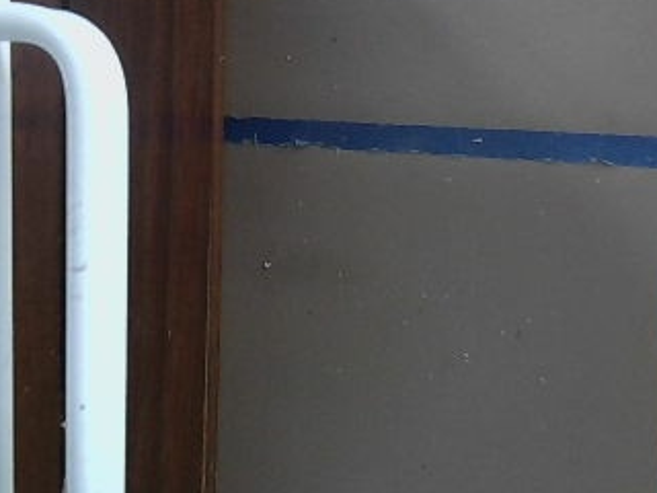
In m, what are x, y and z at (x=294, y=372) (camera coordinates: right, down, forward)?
(-0.012, 0.045, 0.343)

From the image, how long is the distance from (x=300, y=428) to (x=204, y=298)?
0.059 metres

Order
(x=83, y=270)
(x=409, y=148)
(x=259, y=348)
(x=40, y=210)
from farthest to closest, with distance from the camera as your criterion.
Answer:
(x=259, y=348)
(x=409, y=148)
(x=40, y=210)
(x=83, y=270)

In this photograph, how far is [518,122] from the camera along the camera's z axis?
12.34 inches

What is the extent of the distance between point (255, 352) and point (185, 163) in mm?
78

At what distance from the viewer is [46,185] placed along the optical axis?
0.722 feet

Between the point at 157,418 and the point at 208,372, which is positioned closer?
the point at 157,418

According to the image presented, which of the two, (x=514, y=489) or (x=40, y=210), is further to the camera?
(x=514, y=489)

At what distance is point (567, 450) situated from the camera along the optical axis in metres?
0.323

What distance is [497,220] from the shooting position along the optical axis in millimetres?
319

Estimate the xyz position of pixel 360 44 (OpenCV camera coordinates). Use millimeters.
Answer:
(11, -69, 323)

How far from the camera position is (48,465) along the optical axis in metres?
0.228

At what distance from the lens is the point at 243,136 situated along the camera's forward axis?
0.337 metres

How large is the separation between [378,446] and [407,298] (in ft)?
0.176

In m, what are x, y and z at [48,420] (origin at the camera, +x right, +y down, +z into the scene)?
(-0.067, 0.042, 0.227)

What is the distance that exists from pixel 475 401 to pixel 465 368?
0.011m

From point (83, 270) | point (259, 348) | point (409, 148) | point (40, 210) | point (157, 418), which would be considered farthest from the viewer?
point (259, 348)

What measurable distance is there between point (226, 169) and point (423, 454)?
12.1cm

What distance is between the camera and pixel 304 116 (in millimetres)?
331

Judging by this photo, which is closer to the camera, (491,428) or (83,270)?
(83,270)

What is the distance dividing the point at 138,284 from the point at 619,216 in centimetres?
15.2

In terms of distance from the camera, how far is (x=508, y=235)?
1.046 feet

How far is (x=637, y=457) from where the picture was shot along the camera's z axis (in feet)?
1.042
